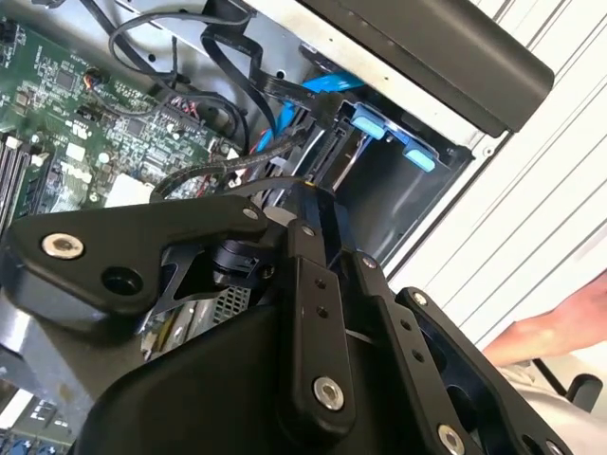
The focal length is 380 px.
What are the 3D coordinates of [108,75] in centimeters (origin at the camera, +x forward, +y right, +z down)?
(29.5, -15.4, -11.9)

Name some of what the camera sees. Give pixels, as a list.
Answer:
- black disk wire (269, 184)

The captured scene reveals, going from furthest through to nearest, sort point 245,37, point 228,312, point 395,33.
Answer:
point 228,312 > point 245,37 > point 395,33

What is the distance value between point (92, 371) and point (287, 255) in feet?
0.182

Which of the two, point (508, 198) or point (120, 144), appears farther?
point (508, 198)

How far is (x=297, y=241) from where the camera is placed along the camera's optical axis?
11.2cm

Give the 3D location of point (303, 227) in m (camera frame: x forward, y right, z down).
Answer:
(0.123, 0.000, 0.001)

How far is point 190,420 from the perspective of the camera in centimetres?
5.8

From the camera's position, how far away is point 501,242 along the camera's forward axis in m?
0.400

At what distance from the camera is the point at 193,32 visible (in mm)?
211

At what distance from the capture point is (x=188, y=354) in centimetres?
6.8

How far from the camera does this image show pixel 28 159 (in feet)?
0.993

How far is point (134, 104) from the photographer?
30.5 cm

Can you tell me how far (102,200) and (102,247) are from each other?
1.003 feet

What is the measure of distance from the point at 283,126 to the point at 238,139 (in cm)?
10.5

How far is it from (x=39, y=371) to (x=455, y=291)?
1.414 ft

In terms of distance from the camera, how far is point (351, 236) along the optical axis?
0.471 ft

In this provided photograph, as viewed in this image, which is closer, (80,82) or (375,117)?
(375,117)
